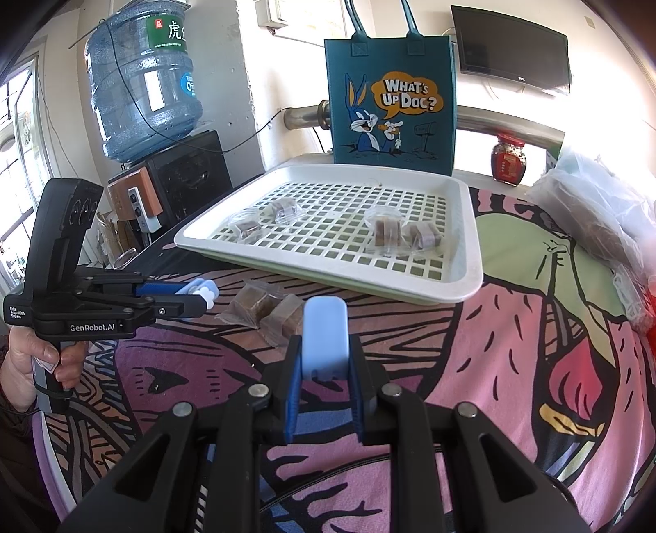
The physical width of the light blue clip at (324, 352) comes out to 2.0 cm.
The estimated length of the light blue clip at (324, 352) is 3.9 cm.
Between the tray at (322, 249) and the red jar at (509, 160), the distance is 44.2 cm.
